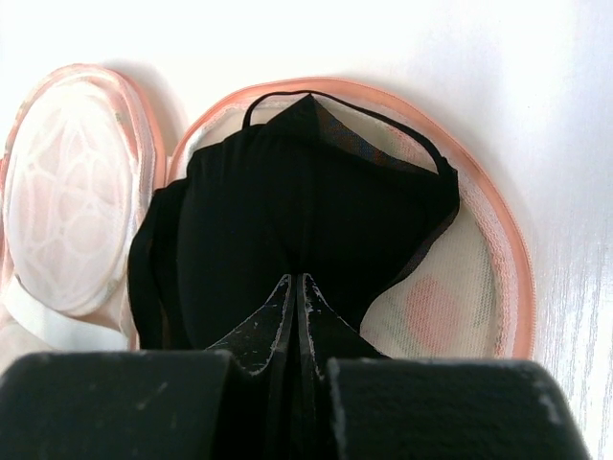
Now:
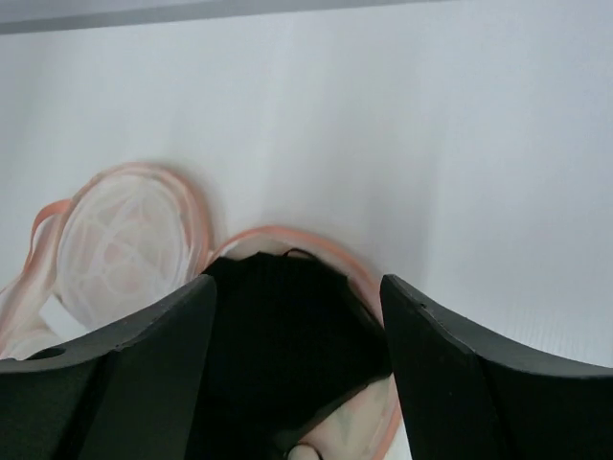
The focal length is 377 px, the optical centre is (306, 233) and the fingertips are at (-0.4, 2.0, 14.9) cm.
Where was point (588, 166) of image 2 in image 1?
out of view
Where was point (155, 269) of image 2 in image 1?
[115, 209]
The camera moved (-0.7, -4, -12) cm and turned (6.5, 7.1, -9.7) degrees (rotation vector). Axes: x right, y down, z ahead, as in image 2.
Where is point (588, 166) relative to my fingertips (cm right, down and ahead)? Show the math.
Match in image 1: out of view, so can't triangulate
Estimated depth ≈ 24.3 cm
Right of the camera ≈ 18.5 cm
Down from the camera ≈ -4.4 cm
Offset = (right, down, depth) − fingertips = (18.5, -4.4, 24.3) − (-0.4, 2.0, 14.9) = (18.9, -6.4, 9.4) cm
Would the fingertips close on that exact spot? no
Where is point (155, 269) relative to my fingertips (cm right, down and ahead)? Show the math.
Match in image 1: (115, 209)
Lens distortion: small
Corrected for the turn = (115, 209) rotated by (-6.5, -7.1, 9.7) degrees = (57, 213)
Disparity in x = 57 − 155 = -98 px
Pixels from centre = 57 − 306 = -249 px
Depth = (focal length × move right − pixels from centre × move ahead) / disparity = (377 × (-0.7) − (-249) × (-12)) / (-98) = (-263.9 − 2988) / (-98) = -3251.9 / (-98) = 33.2 cm
Right of the camera = (x − centre x) × depth / focal length = (155 − 306) × 33.2 / 377 = -13.3 cm
Down from the camera = (y − centre y) × depth / focal length = (269 − 233) × 33.2 / 377 = 3.2 cm
Offset = (right, down, depth) − fingertips = (-13.3, 3.2, 33.2) − (-0.4, 2.0, 14.9) = (-12.9, 1.2, 18.3) cm
Would the fingertips close on that exact spot? no
